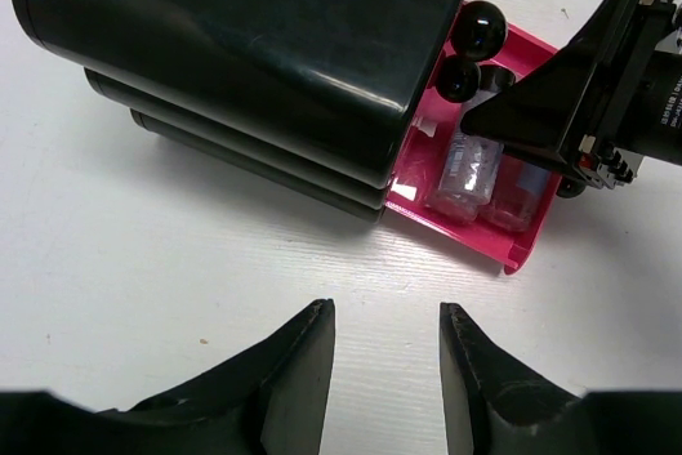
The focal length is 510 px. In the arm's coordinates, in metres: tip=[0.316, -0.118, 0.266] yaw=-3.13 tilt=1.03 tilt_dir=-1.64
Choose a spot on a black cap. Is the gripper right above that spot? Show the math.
Black cap: at (496, 77)
Going straight down, the gripper lands at: (357, 322)
Gap right in the image ≈ 0.088 m
Gap up in the image ≈ 0.162 m
Image right, in the arm's axes = (cos(yaw), sin(yaw)) = (cos(-3.13), sin(-3.13)) = (-1.000, -0.012)
Image up, in the arm's axes = (-sin(yaw), cos(yaw)) = (0.012, -1.000)
Move = gap right × image right + gap up × image up = 0.088 × (-1.000, -0.012) + 0.162 × (0.012, -1.000) = (-0.086, -0.163) m
Goal = tip + move = (0.316, -0.118) + (-0.086, -0.163) = (0.230, -0.281) m
Distance to move = √((-0.086)² + (-0.163)²) = 0.184 m
Lined up (within 0.02 m)? 0.184 ≥ 0.02, so no
